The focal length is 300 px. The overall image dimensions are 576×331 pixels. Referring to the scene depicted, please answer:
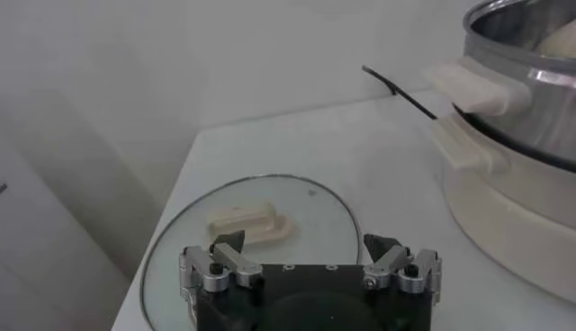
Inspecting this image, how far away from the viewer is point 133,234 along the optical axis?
33.96 inches

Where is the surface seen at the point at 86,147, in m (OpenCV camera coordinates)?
(-0.474, -0.046, 0.686)

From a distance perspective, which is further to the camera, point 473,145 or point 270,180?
point 270,180

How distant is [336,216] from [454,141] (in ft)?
0.57

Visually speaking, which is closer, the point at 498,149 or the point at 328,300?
the point at 328,300

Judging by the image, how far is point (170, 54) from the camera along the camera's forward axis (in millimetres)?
581

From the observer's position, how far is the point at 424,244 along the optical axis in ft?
1.15

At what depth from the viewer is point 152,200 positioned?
0.79m

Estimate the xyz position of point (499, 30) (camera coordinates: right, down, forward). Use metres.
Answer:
(0.233, -0.151, 0.324)

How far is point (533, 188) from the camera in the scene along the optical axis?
24.6cm

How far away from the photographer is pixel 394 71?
0.63 metres

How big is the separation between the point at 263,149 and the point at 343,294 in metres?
0.44

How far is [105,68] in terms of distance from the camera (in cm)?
58.9

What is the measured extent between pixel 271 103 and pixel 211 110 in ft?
0.43

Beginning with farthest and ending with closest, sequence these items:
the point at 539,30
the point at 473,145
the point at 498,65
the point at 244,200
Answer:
the point at 244,200
the point at 539,30
the point at 473,145
the point at 498,65

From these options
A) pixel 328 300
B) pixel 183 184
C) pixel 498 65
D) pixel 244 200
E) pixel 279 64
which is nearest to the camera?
pixel 328 300

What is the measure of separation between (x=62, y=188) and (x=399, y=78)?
86.4 centimetres

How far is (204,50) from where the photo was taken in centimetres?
58.2

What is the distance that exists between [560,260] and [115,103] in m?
0.75

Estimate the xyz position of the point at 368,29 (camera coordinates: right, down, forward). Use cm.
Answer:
(15.4, -26.8, 57.5)

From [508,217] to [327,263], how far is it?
188 mm

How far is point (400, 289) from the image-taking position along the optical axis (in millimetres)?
147
